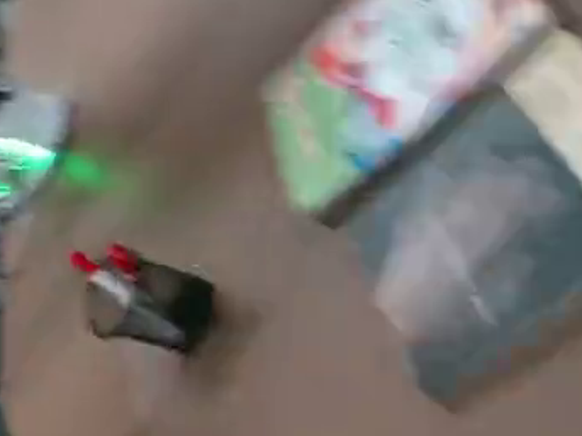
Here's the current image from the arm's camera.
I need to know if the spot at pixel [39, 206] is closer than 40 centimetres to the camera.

No

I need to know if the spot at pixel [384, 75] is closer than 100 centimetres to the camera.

Yes

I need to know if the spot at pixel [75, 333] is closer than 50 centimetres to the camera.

No

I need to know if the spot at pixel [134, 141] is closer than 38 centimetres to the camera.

No

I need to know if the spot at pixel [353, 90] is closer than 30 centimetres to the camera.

No

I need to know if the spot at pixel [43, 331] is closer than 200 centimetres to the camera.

Yes

